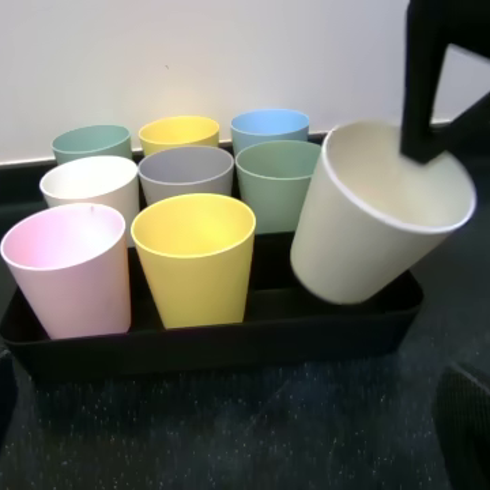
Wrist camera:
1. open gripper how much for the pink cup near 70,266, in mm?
I'd estimate 67 mm.
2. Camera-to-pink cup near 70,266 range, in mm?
Roughly 247 mm from the viewpoint.
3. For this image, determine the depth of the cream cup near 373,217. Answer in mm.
184 mm.
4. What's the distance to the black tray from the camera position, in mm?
Somewhere near 264 mm.
